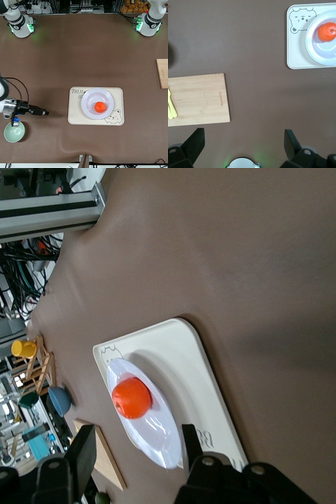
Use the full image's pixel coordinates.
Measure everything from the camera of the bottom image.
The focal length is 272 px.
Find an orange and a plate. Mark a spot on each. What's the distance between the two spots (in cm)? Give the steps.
Orange: at (132, 397), depth ≈ 47.9 cm
Plate: at (158, 437), depth ≈ 55.6 cm
Difference across the image ≈ 11.0 cm
Depth difference = 55.6 - 47.9 = 7.7 cm
Total distance = √(difference across the image² + depth difference²) = √(11.0² + 7.7²) = 13.4 cm
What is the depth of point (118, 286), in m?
0.473
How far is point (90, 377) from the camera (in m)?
0.801
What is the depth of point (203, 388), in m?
0.377
